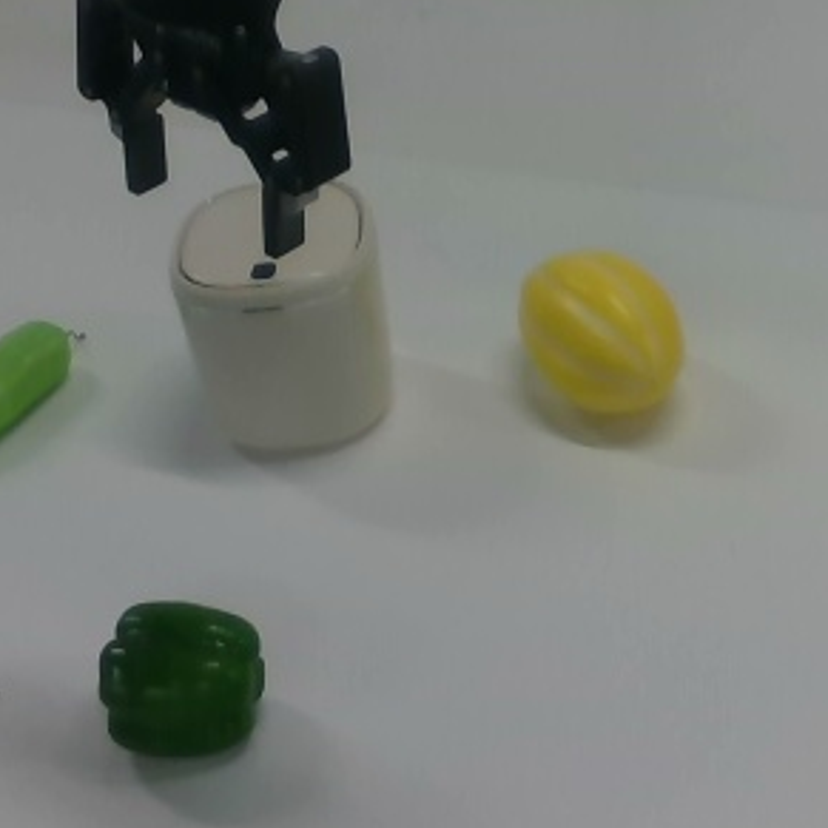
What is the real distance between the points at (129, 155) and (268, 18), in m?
0.123
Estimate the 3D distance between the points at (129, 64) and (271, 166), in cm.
11.3
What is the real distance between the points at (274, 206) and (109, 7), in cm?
12.4
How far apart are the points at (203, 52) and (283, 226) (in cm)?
8.6
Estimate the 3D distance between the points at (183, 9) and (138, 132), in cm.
11.4
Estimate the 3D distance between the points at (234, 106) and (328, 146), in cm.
4.5
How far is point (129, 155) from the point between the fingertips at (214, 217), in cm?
5.1
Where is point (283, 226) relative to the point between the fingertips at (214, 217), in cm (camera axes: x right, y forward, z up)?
3.5, -4.1, -0.5
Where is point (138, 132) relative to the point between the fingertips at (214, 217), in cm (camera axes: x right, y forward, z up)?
-3.7, 0.2, 4.1
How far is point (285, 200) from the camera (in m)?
0.775
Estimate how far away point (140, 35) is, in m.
0.786
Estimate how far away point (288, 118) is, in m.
0.742
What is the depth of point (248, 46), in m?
0.745
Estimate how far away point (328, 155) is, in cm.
76.5
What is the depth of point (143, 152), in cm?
83.5
